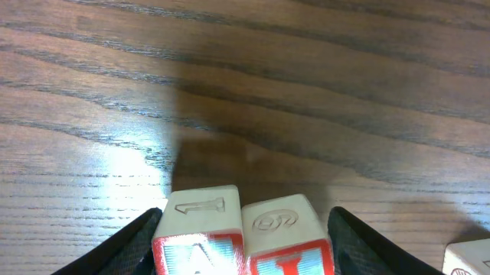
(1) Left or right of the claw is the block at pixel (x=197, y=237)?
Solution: It's left for the block at pixel (x=197, y=237).
